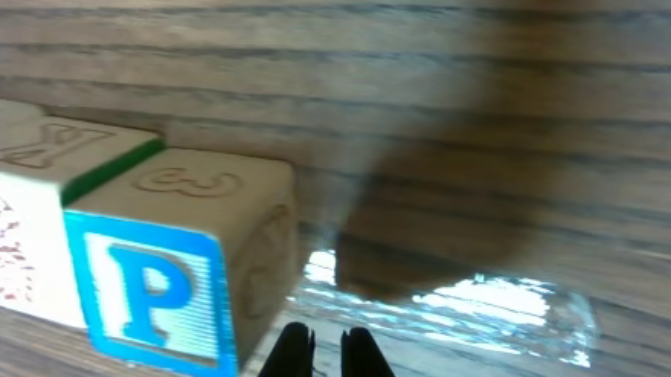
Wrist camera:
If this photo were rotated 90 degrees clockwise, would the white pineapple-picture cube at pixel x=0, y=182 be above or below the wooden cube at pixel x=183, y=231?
above
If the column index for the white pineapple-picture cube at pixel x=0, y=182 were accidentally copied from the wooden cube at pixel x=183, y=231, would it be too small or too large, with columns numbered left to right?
too large
